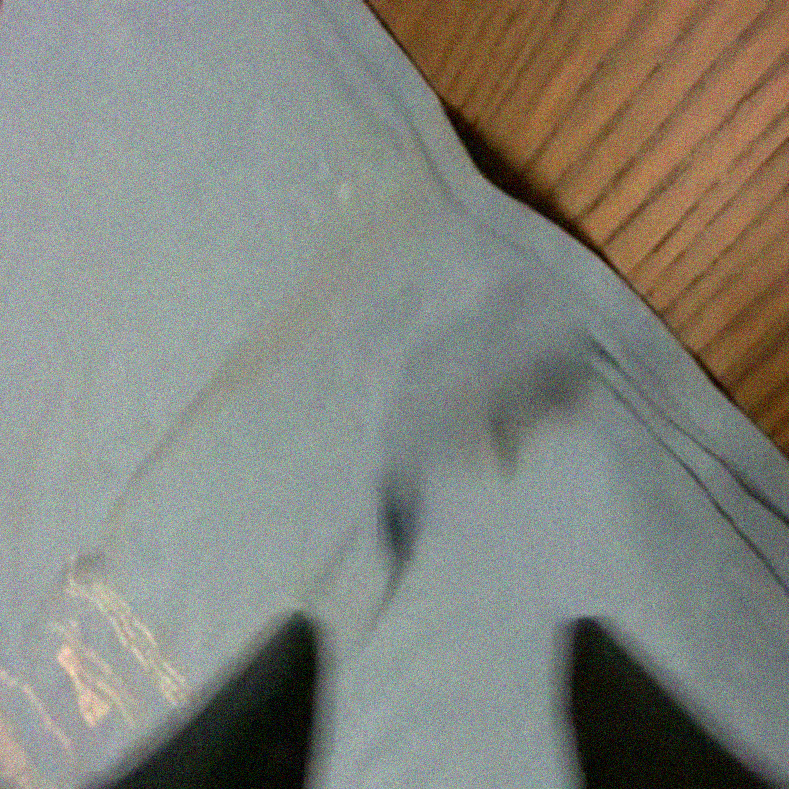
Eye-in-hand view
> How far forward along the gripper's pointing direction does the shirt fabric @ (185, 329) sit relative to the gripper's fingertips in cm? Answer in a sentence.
The remaining forward travel before the fingers are even with the shirt fabric @ (185, 329) is 15 cm.
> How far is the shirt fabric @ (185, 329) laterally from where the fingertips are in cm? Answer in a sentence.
The left/right gap between the gripper fingers and the shirt fabric @ (185, 329) measures 9 cm left.
